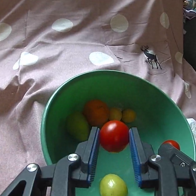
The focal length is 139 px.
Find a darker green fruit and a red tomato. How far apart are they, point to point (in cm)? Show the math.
Darker green fruit: at (77, 126), depth ~ 18.7 cm
Red tomato: at (114, 136), depth ~ 11.4 cm
Gap across the image ~ 5.3 cm
Depth gap = 18.7 - 11.4 = 7.3 cm
Straight-line distance = sqrt(gap across the image**2 + depth gap**2) = sqrt(5.3**2 + 7.3**2) = 9.0 cm
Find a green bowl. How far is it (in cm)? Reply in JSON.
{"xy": [172, 107], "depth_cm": 21.6}
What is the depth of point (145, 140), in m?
0.236
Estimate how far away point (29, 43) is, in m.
0.294
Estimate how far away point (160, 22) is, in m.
0.454
